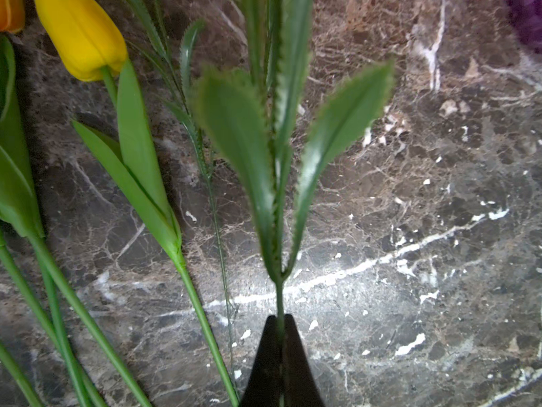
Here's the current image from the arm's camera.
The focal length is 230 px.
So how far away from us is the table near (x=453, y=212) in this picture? 0.192m.
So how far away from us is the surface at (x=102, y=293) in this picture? 0.166m.
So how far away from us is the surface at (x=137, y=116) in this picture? 0.135m.
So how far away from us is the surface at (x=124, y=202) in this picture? 0.160m.
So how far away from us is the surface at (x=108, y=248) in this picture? 0.163m.
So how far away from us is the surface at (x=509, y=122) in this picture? 0.189m.
